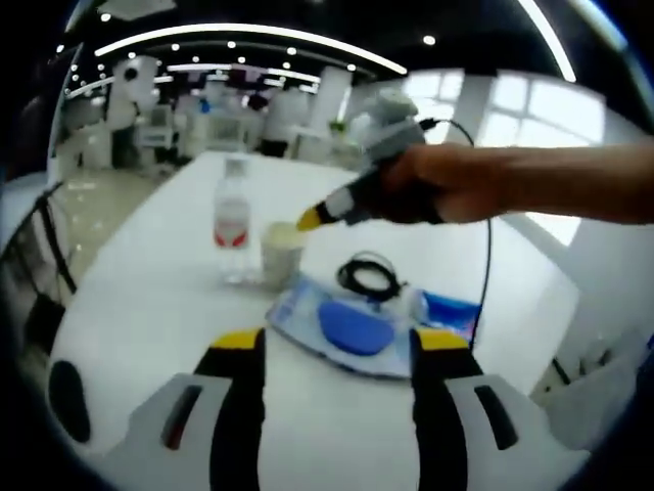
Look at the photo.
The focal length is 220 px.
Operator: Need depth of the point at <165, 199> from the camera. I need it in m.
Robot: Somewhere near 0.410 meters.
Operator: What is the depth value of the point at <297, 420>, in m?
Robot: It's roughly 0.154 meters from the lens.
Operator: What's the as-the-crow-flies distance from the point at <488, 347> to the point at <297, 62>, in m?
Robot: It's about 6.477 meters.
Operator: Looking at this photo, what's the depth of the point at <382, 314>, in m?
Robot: Its depth is about 0.307 meters.
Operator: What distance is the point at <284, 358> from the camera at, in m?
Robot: 0.215 meters.
